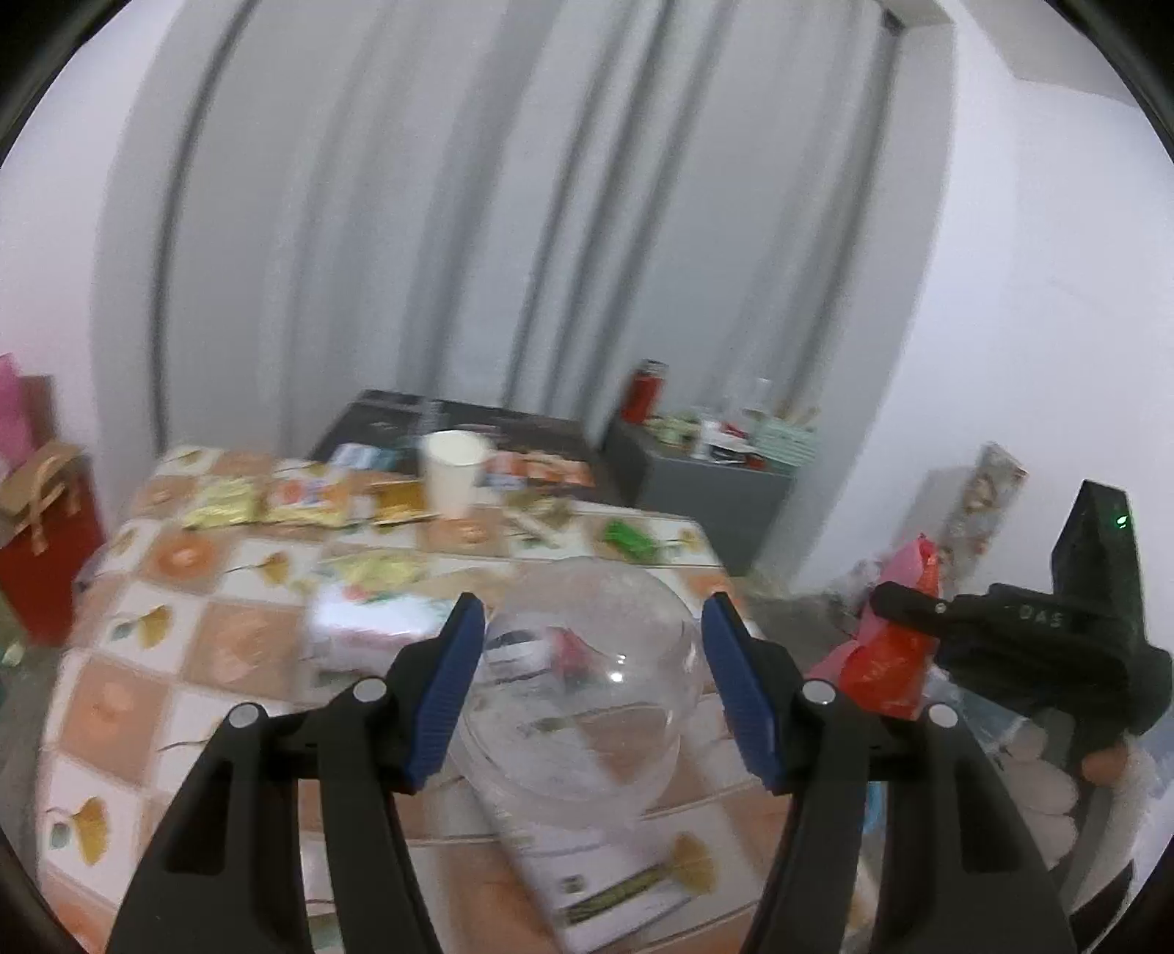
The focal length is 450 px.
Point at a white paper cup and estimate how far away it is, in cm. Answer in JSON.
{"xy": [454, 459], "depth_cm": 47.8}
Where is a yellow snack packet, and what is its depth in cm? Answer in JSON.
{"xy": [226, 501], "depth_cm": 36.6}
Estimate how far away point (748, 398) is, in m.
1.335
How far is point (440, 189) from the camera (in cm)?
82.5
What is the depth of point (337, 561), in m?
0.387
